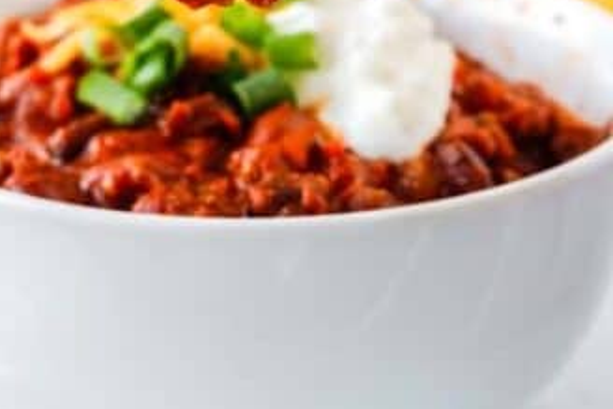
depth reading for the sliced green onion @ (111,98) ... 518 millimetres.
the sour cream dollop distance from viewpoint ... 520 millimetres.
viewer distance to the beef chili @ (200,114) ... 512 millimetres.
distance the sliced green onion @ (111,98) to the beef chili @ (200,114) ... 17 millimetres.
